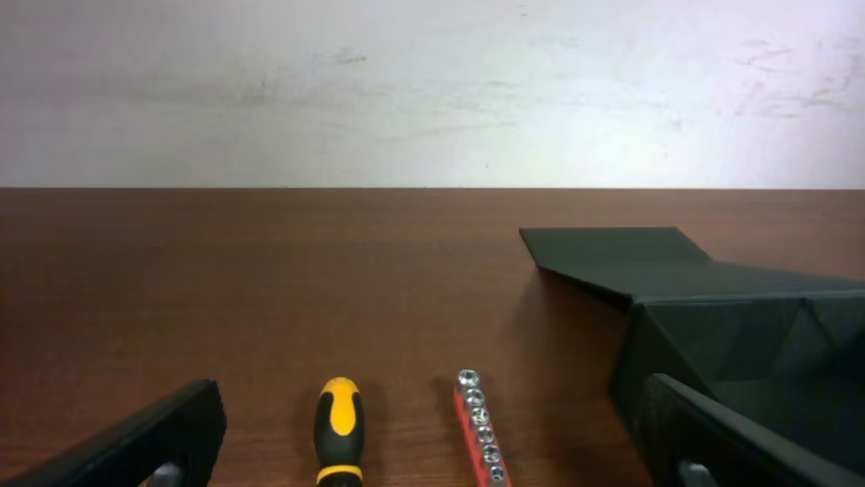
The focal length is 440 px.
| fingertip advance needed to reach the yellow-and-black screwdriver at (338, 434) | 10.8 cm |
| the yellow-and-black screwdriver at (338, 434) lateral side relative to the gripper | Left |
